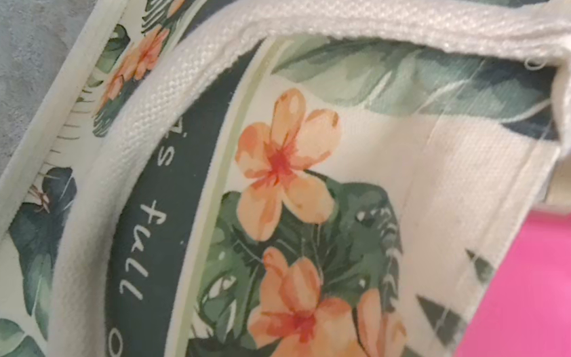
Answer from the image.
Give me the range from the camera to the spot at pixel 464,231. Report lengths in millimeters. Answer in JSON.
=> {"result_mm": 101}
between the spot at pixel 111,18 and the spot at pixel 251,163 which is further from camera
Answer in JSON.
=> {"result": "spot at pixel 111,18"}
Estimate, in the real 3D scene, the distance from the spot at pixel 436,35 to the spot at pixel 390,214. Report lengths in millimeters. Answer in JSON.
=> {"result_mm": 49}
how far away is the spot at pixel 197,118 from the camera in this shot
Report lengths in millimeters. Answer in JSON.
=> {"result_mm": 177}
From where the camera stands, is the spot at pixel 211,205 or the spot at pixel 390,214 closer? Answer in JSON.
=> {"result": "spot at pixel 390,214"}
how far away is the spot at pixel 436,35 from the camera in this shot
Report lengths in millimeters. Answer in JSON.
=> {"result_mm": 121}
